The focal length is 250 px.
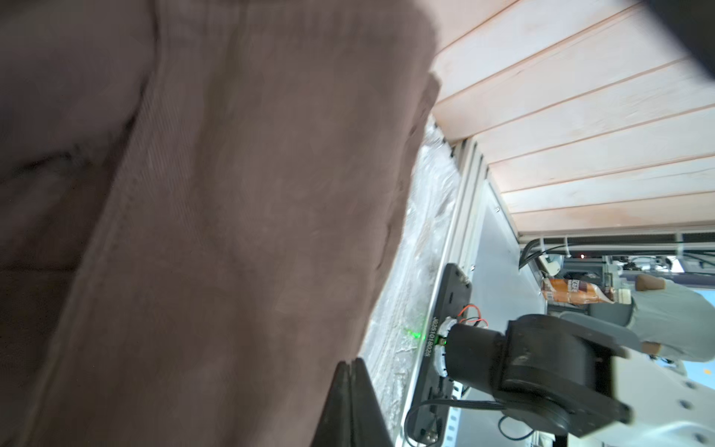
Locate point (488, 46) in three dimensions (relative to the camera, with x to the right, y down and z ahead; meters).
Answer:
(0.180, -0.224, 0.325)

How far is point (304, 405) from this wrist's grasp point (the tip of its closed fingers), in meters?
0.039

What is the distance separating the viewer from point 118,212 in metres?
0.092

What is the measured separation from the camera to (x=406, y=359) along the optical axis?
0.273 metres

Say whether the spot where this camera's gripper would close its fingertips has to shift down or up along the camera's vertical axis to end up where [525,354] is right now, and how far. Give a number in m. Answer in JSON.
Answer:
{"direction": "down", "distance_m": 0.053}

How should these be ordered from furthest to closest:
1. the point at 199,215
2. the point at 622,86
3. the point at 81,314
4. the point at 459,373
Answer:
the point at 622,86, the point at 459,373, the point at 199,215, the point at 81,314

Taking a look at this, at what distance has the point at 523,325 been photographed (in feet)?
0.799

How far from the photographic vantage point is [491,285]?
1.466ft

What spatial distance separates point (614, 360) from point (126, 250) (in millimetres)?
331

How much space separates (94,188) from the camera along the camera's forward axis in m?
0.099

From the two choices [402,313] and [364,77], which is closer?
[364,77]

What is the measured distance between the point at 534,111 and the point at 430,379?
37.7 centimetres

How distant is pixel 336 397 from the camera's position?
7.3 centimetres

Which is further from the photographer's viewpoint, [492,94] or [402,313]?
[492,94]

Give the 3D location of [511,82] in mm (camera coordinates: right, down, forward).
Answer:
(226, -193, 349)

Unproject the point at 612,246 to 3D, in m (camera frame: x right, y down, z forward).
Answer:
(0.490, 0.026, 0.468)

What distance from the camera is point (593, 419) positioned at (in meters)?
0.192

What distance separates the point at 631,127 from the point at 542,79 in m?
0.137

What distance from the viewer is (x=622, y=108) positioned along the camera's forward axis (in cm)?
32.6

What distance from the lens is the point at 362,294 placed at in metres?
0.129

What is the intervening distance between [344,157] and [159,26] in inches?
3.55

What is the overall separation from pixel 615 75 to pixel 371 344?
16.30 inches

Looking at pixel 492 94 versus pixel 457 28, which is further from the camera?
pixel 492 94

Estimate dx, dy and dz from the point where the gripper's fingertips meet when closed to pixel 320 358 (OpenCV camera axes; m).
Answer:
(-0.013, 0.007, 0.028)

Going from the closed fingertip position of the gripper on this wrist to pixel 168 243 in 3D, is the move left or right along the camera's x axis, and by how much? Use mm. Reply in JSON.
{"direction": "left", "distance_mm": 70}

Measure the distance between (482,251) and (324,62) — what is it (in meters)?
0.407

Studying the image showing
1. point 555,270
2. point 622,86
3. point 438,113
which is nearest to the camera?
point 622,86
